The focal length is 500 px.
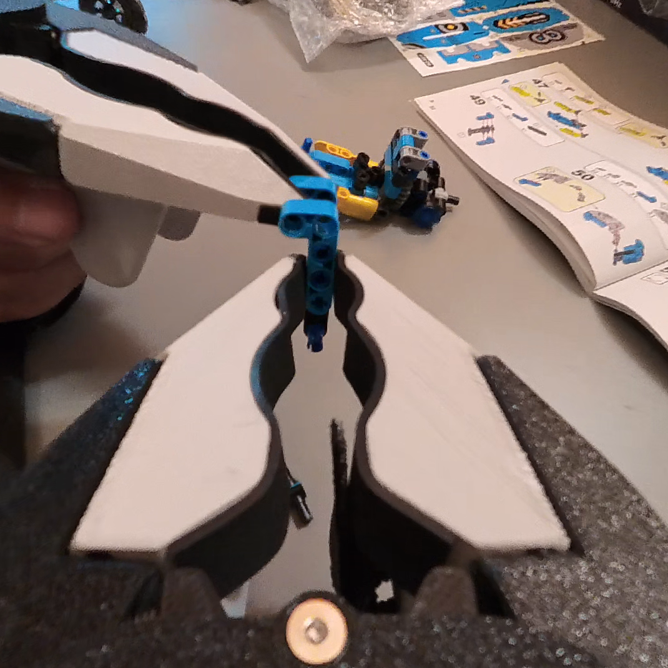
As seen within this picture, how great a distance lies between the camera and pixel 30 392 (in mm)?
220

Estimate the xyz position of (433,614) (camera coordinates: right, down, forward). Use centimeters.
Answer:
(1.1, 3.1, 5.8)

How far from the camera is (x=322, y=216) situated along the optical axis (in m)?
0.13

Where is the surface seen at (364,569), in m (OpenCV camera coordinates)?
(0.010, 0.085, 0.187)

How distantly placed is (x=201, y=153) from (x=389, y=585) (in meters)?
0.16

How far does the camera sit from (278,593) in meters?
0.18

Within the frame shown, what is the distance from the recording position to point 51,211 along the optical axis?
135 millimetres

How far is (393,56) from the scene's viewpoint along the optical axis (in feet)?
1.25

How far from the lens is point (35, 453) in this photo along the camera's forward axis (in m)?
0.21

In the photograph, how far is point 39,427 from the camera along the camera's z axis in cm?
21.1

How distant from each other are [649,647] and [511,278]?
22.9cm

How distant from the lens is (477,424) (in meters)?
0.08

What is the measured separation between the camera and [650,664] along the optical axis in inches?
2.17

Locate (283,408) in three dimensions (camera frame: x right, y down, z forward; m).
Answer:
(-0.023, 0.032, 0.223)
